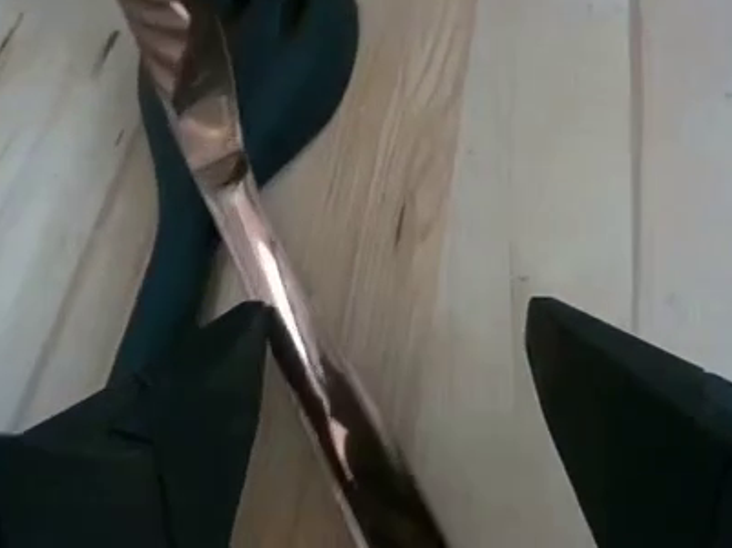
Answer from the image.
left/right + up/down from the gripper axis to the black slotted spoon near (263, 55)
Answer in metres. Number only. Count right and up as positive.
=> (-0.031, 0.045)
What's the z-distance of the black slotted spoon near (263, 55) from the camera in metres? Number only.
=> 0.144
